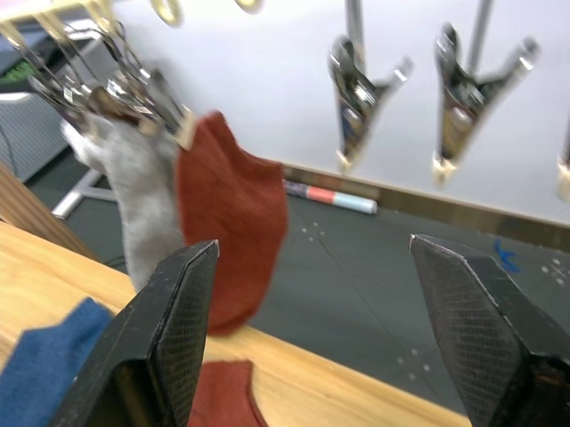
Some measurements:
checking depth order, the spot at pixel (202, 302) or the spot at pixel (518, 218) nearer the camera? spot at pixel (202, 302)
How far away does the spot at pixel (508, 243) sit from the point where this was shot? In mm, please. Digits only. 954
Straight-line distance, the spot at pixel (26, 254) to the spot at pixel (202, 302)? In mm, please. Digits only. 422
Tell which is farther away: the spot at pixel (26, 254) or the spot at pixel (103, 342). spot at pixel (26, 254)
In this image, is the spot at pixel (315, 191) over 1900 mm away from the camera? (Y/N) N
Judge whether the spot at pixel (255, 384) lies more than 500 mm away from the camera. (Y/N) N
